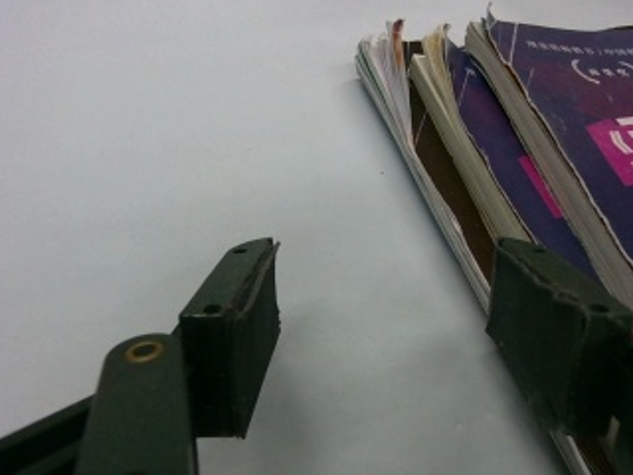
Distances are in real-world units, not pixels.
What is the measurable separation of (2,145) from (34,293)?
0.216 feet

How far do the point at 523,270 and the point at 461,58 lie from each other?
0.101m

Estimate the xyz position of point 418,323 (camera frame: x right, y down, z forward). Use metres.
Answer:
(0.028, 0.024, 0.117)

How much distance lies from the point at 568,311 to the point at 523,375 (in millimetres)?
20

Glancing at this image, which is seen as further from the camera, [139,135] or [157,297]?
[139,135]

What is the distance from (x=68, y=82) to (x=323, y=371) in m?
0.154

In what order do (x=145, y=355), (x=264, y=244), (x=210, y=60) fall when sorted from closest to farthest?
(x=145, y=355), (x=264, y=244), (x=210, y=60)

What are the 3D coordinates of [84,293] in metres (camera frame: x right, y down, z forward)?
(-0.063, 0.015, 0.121)

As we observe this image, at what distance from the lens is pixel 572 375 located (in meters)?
0.066

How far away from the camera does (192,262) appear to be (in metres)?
0.127

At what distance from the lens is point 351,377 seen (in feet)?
0.355

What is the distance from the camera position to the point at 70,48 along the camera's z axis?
0.191m

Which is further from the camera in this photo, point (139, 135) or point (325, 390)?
point (139, 135)

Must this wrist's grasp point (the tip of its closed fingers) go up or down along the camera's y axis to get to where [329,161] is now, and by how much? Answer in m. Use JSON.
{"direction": "up", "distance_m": 0.035}

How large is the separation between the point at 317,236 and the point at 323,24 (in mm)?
127

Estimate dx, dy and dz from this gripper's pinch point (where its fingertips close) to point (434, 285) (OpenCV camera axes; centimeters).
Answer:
(1.6, 0.7, 1.2)

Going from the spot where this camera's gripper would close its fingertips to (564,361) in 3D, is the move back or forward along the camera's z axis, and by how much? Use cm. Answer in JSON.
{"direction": "back", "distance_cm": 4.5}

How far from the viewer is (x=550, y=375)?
0.234 ft

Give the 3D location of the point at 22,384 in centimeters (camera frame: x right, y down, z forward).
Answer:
(-6.9, 3.5, 10.6)

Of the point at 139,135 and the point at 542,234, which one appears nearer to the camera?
the point at 542,234

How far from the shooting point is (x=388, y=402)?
10.5 centimetres

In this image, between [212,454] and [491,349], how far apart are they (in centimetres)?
7.4

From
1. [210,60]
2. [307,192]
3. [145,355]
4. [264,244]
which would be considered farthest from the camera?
[210,60]

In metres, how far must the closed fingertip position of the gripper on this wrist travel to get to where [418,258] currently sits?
0.021

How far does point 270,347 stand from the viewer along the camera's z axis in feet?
0.319

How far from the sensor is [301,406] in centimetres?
10.4

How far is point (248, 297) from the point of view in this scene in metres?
0.077
